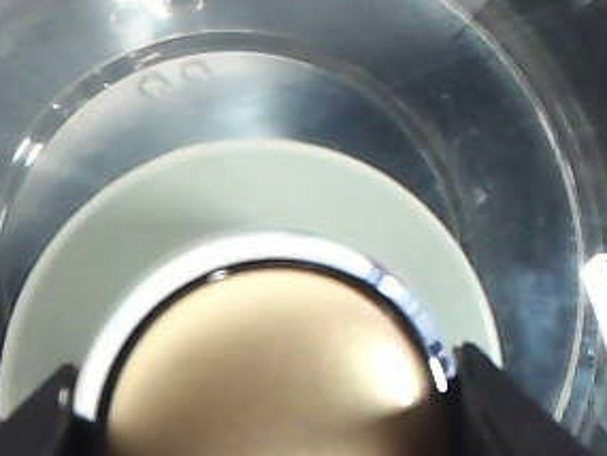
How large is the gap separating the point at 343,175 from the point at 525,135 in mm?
139

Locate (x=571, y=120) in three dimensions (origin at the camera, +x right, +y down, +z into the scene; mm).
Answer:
(70, -28, 252)

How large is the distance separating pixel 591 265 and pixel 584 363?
26 millimetres

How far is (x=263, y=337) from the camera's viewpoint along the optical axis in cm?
11.2

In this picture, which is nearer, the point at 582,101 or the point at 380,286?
the point at 380,286

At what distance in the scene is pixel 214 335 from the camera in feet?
0.367

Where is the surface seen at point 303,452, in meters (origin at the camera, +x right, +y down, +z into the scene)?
(0.000, 0.025, 0.112)

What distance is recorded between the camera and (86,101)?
26.7 centimetres

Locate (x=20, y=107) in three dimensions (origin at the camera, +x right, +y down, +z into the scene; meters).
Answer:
(-0.076, -0.032, 0.257)

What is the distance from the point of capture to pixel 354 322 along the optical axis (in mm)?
113

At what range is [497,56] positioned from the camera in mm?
259

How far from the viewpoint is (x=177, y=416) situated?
0.111 m

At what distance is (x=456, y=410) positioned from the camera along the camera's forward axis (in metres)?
0.117

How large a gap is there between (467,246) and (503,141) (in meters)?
0.032

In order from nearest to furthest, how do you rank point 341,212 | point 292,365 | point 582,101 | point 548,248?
point 292,365 < point 341,212 < point 582,101 < point 548,248

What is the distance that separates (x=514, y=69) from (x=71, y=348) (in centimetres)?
16.6

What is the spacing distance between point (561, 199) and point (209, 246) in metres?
0.173

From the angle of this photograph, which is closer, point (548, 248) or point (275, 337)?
point (275, 337)

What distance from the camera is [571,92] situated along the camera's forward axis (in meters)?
0.243

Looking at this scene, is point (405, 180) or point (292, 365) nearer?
point (292, 365)

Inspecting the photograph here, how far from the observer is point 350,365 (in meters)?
0.113

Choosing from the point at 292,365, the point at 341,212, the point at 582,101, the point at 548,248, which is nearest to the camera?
the point at 292,365

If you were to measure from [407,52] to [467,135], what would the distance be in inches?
1.15
